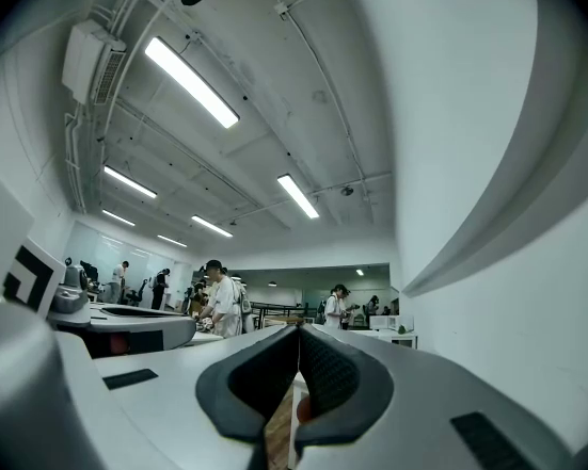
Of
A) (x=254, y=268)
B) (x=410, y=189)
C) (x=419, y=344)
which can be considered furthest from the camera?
(x=254, y=268)

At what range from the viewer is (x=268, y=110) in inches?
65.63

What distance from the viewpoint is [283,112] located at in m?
1.771

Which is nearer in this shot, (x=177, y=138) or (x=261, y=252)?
(x=177, y=138)

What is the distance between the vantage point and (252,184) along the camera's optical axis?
3280 mm

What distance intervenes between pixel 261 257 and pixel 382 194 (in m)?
3.802

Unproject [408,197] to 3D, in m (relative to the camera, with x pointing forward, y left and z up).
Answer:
(1.390, -1.132, 0.387)

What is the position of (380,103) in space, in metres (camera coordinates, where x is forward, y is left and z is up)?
(1.372, -0.922, 1.457)

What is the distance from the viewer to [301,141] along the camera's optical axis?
2147 millimetres

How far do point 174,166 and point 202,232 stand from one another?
11.963ft

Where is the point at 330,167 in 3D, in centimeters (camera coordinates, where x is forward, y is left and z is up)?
(252.3, -58.6, 110.9)

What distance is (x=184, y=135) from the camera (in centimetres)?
221.8

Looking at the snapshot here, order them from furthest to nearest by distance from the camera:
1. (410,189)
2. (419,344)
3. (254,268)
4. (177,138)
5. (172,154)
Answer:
(254,268), (172,154), (177,138), (419,344), (410,189)

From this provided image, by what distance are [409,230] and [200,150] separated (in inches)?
134.88

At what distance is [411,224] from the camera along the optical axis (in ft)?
4.680

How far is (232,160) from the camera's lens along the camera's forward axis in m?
2.706

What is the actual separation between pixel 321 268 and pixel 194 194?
12.818 ft

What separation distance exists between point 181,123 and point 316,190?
248.2cm

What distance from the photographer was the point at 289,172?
2856 millimetres

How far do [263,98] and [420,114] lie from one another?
5.474 feet

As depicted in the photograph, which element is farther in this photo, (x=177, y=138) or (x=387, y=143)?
(x=177, y=138)

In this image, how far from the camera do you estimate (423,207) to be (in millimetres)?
953

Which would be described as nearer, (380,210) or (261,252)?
(380,210)
